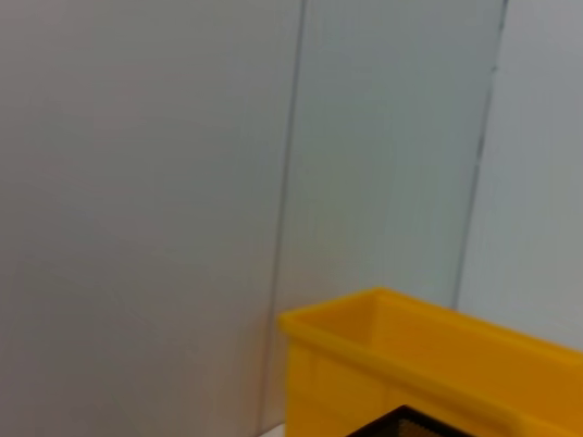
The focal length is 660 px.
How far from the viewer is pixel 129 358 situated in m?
0.41

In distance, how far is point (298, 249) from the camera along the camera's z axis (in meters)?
0.54

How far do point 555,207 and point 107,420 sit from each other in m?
0.59

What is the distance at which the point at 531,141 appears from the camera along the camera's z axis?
0.80 m

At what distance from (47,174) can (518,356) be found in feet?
1.19

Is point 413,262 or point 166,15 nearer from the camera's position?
point 166,15

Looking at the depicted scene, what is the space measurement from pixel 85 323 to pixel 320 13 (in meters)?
0.28

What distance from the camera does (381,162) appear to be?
24.57 inches

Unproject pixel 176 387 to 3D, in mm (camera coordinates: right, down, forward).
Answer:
(-78, 116, 455)

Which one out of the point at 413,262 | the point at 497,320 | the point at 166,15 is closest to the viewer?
the point at 166,15

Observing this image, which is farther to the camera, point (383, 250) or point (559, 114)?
point (559, 114)

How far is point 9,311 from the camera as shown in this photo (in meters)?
0.34

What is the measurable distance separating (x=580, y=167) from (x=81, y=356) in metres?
0.62

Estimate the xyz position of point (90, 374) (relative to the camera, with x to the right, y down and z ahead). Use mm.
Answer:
(-118, 92, 394)

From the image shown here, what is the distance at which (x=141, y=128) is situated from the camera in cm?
38.6

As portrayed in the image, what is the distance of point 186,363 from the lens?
0.46m

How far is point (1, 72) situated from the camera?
313 mm
